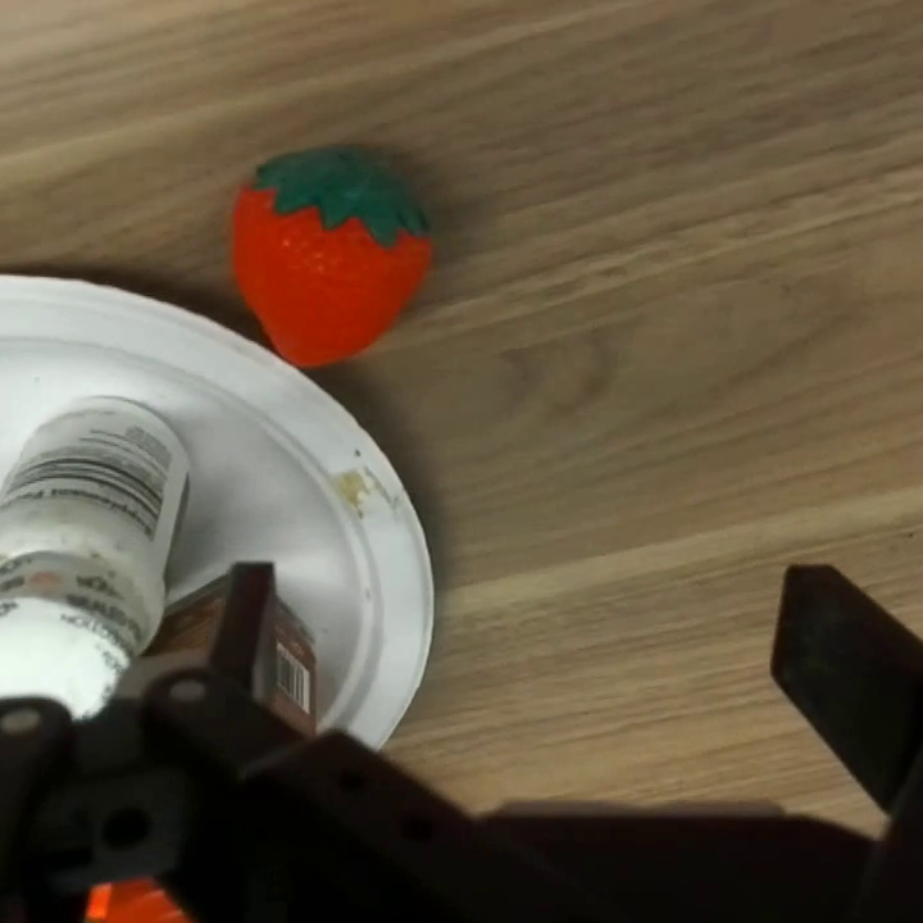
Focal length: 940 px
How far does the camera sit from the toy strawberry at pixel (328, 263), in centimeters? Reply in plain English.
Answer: The range from the camera to the toy strawberry at pixel (328, 263) is 19.9 centimeters.
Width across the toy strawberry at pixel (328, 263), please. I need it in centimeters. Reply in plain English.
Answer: To grasp the toy strawberry at pixel (328, 263), the gripper must open about 4.4 centimeters.
